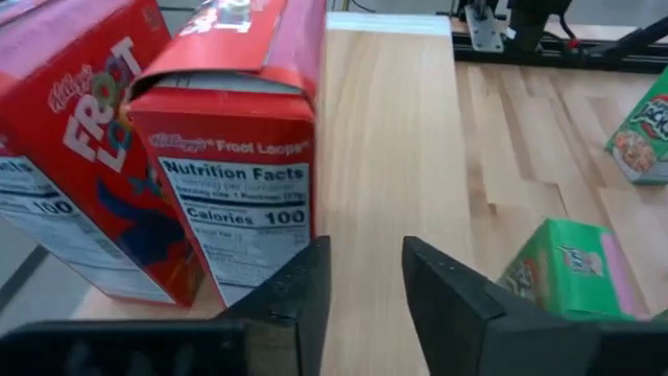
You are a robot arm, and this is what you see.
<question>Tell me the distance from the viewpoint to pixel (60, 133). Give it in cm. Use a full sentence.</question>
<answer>Pixel (60, 133) sits 9.1 centimetres from the camera.</answer>
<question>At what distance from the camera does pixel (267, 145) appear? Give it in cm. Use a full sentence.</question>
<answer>Pixel (267, 145) has a depth from the camera of 7.4 centimetres.</answer>
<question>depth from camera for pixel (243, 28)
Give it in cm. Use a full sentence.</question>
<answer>Pixel (243, 28) is at a depth of 8.4 centimetres.</answer>
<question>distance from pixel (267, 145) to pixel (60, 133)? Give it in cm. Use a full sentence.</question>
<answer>A string stretched from pixel (267, 145) to pixel (60, 133) would measure 6.3 centimetres.</answer>
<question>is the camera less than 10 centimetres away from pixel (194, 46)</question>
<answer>yes</answer>
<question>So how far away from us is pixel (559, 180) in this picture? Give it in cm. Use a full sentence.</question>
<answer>Pixel (559, 180) sits 40.9 centimetres from the camera.</answer>
